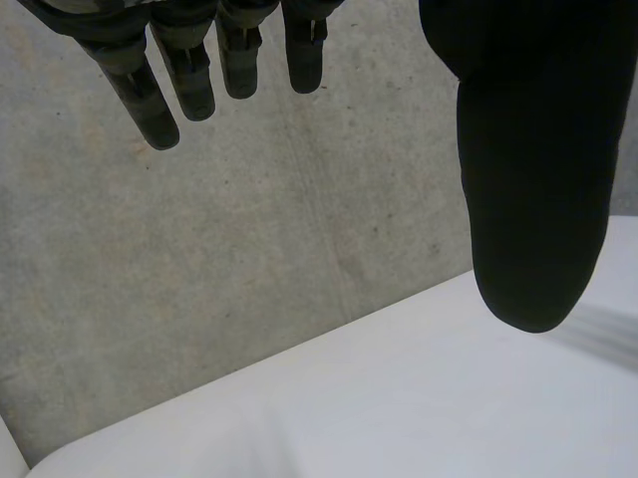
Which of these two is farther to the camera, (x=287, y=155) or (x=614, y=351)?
(x=287, y=155)

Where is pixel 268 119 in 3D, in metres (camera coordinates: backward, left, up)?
(-0.660, 0.087, 0.208)

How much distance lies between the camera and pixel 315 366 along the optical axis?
0.627 metres

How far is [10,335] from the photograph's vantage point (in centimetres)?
57.9

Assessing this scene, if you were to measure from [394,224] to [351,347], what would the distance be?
0.249 meters

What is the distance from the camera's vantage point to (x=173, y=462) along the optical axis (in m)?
0.507

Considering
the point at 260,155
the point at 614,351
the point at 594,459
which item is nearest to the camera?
the point at 594,459

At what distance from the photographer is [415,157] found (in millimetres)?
752

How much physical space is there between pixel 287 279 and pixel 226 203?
0.170m

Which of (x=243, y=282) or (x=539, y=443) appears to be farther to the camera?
(x=243, y=282)

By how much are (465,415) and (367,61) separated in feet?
1.936

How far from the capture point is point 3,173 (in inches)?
21.89

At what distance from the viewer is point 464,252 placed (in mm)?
809

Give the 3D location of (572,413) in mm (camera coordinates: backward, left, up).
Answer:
(-392, -255, -174)

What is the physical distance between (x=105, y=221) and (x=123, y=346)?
20.2 centimetres

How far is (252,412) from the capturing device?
1.839 feet

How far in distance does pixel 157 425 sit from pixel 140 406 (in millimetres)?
70

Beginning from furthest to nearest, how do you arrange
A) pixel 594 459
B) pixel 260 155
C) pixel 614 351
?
pixel 260 155 → pixel 614 351 → pixel 594 459

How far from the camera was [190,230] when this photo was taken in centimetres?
64.1

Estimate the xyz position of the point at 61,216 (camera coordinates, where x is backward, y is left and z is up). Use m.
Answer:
(-0.583, 0.388, 0.039)

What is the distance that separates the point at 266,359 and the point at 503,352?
387 mm

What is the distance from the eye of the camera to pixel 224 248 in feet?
2.169

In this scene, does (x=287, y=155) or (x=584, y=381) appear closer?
(x=584, y=381)
